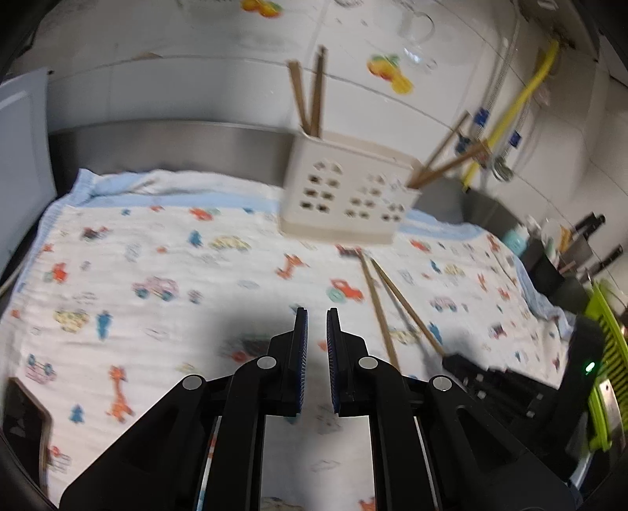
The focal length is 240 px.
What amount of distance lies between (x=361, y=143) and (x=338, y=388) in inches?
12.68

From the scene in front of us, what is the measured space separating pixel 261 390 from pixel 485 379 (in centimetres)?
20.0

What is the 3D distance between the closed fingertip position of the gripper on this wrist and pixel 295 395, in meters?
0.063

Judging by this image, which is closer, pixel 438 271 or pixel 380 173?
pixel 380 173

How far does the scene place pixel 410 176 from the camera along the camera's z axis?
1.021 feet

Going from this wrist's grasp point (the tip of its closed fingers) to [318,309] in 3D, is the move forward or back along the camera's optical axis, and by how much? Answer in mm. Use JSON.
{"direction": "forward", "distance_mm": 126}

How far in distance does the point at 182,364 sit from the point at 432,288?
0.344 metres

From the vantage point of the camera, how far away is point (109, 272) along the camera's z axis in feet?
0.642

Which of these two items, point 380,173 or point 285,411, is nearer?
point 285,411

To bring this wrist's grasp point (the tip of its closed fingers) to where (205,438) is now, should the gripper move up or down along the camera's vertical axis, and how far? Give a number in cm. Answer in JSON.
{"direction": "down", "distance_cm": 2.2}

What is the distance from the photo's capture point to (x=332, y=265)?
1.039ft

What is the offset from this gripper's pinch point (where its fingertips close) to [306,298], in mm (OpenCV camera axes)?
(-11, 14, 134)

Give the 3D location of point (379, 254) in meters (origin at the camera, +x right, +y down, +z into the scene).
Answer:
(0.096, 0.000, 0.365)

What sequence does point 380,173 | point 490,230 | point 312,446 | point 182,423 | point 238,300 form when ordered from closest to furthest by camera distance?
point 182,423 → point 312,446 → point 238,300 → point 380,173 → point 490,230

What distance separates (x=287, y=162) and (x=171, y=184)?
192 mm

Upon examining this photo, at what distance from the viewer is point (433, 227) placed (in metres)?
0.513

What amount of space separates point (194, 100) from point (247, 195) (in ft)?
0.612

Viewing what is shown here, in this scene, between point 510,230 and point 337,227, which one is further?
point 510,230

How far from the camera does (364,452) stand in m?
0.151

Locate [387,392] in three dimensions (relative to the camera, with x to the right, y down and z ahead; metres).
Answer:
(0.022, 0.043, 0.063)

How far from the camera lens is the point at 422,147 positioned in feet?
1.443

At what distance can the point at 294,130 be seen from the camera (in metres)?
0.369

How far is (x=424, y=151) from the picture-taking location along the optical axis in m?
0.447

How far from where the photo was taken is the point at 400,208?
34.3 centimetres

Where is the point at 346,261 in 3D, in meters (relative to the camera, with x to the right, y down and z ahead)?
(0.041, 0.010, 0.329)

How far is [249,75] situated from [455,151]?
459mm

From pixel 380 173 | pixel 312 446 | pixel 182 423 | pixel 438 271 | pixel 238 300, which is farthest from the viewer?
pixel 438 271
